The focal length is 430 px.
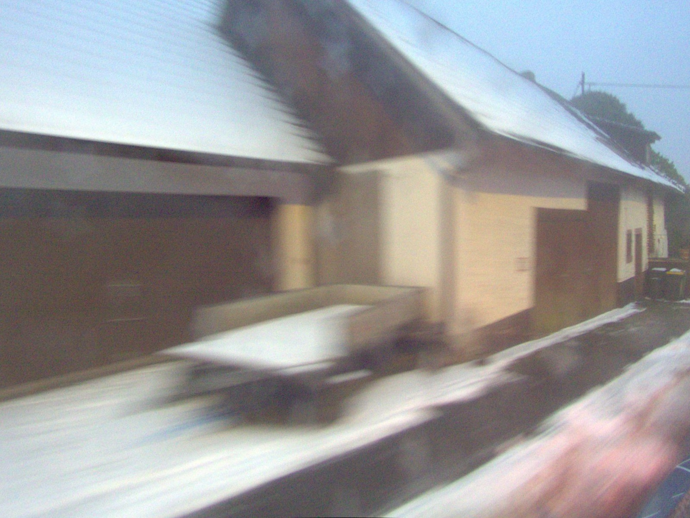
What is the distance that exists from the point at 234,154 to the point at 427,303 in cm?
319

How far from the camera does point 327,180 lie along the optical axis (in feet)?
23.6

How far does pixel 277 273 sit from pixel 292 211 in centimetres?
104

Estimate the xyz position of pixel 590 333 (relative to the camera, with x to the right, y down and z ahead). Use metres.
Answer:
(4.55, 1.32, 7.94)

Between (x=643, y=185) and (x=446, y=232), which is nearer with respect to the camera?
(x=446, y=232)

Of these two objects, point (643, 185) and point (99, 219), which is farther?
point (643, 185)

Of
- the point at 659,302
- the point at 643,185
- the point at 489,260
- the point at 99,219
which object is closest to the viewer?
the point at 99,219

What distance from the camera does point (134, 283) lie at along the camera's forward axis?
563 cm

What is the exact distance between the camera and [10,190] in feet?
15.2

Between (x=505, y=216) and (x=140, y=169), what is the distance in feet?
16.6

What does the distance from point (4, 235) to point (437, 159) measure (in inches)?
203

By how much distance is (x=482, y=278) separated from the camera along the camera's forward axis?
5.92 m

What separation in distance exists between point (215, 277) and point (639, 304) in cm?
1222

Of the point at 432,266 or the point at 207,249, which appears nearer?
the point at 432,266

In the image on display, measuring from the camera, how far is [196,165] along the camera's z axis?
593 cm

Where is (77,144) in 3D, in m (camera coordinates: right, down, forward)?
(-2.95, -1.22, 4.73)

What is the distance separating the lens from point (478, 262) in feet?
19.1

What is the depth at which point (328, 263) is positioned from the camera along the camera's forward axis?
23.9 ft

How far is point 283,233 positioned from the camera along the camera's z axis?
23.8ft

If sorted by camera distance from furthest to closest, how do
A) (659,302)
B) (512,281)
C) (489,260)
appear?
(659,302) → (512,281) → (489,260)

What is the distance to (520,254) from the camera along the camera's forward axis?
266 inches

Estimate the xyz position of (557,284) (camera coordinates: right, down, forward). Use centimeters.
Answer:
(400, 47, 807)

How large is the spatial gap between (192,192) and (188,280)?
121 cm
